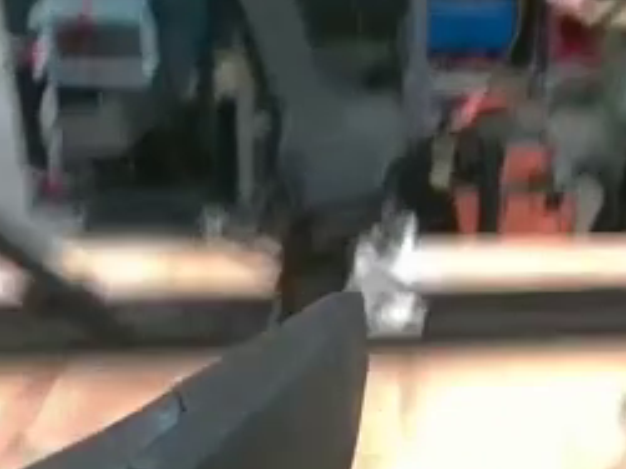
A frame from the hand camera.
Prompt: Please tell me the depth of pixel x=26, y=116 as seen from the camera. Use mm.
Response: About 2744 mm.

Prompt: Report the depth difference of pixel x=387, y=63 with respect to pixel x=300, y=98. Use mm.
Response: About 2736 mm.

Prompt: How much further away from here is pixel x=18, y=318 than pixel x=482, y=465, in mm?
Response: About 161 mm.

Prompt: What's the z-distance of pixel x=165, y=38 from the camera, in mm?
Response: About 2576 mm.

